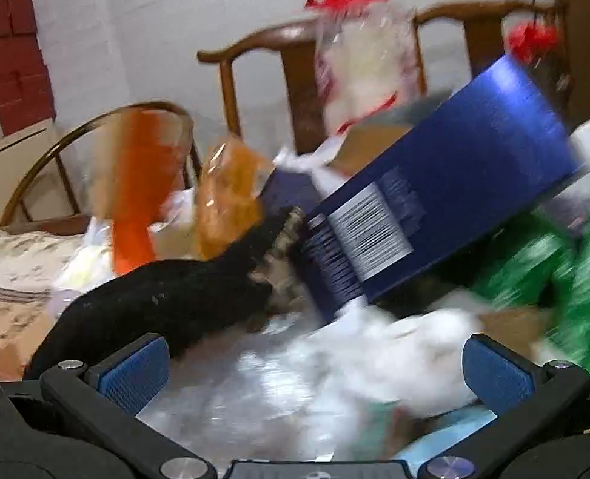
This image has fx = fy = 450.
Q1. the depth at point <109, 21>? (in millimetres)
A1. It's about 1344 mm away.

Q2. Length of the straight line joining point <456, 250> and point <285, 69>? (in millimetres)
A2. Close to 851 mm.

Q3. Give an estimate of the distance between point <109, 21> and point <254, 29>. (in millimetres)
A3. Approximately 547 mm.

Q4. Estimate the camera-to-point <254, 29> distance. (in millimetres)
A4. Point <254, 29> sits about 1247 mm away.

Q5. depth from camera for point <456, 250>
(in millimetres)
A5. Somewhere near 196 mm.

